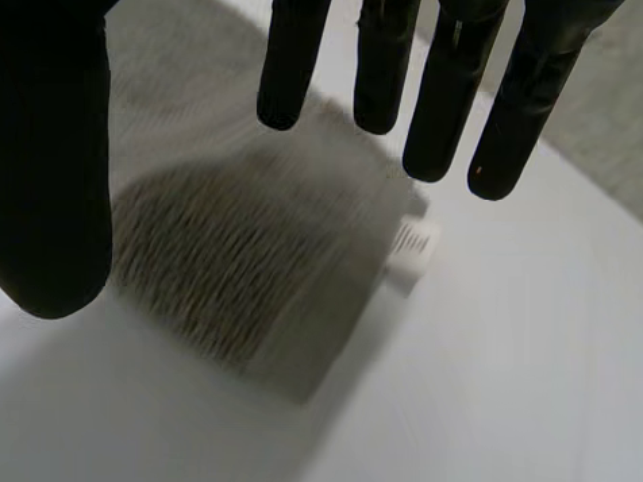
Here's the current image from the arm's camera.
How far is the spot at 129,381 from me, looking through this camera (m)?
0.144
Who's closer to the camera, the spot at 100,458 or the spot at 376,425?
spot at 100,458
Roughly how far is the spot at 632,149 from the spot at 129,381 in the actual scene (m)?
0.608
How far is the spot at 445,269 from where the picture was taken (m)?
0.281
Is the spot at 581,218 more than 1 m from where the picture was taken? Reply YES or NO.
NO.
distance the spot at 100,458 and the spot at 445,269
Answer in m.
0.198
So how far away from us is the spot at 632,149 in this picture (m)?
0.590
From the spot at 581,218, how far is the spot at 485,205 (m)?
0.166
